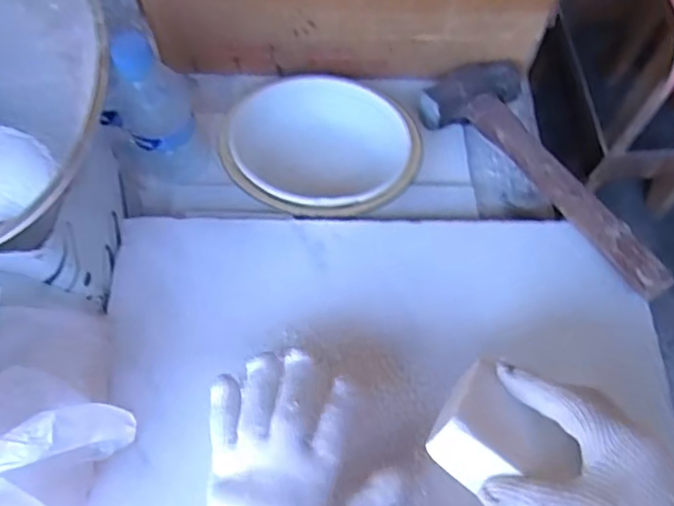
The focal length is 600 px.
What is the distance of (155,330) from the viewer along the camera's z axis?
0.506m

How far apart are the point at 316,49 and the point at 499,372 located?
0.407 metres

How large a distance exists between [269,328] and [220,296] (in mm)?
55

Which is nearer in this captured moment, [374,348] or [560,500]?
[560,500]

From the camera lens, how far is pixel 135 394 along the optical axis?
475 mm

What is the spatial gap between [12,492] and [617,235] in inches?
19.73

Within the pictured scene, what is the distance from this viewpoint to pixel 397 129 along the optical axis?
1.953 ft

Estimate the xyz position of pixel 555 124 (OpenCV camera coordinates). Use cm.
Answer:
(54.3, -32.0, 152.4)

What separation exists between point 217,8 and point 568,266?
0.423m

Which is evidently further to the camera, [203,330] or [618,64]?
[618,64]

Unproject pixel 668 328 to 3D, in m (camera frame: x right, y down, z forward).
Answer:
(0.853, 0.194, 1.569)

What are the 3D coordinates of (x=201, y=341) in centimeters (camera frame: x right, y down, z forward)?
(-11.6, 7.5, 50.4)

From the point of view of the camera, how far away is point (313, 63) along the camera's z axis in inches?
26.32

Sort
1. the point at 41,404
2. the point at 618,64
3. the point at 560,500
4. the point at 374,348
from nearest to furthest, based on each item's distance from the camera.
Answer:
the point at 560,500, the point at 41,404, the point at 374,348, the point at 618,64

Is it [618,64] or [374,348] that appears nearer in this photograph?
[374,348]

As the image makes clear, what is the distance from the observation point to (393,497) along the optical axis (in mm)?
383

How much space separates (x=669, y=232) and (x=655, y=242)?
0.043 meters

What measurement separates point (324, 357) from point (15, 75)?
1.108 feet

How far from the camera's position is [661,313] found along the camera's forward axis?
1.594 meters

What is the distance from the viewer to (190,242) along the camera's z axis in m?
0.547

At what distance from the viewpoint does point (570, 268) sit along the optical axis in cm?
53.6

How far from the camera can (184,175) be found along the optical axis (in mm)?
615

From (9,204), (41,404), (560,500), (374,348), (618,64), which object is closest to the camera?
(560,500)
